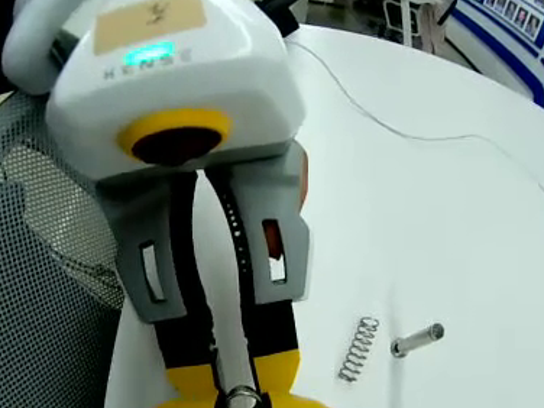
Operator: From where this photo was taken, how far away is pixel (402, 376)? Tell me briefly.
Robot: Maybe 20.0 cm.
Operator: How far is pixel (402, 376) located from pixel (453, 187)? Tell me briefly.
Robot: It's about 23.9 cm.
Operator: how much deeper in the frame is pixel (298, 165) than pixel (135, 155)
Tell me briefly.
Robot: By about 5.1 cm.
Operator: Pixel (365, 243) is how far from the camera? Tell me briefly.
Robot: Approximately 27.1 cm.
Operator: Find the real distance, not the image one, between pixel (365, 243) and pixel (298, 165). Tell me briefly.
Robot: About 17.5 cm, straight-line.
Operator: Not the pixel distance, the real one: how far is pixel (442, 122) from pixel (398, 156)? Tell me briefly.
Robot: Close to 15.3 cm.
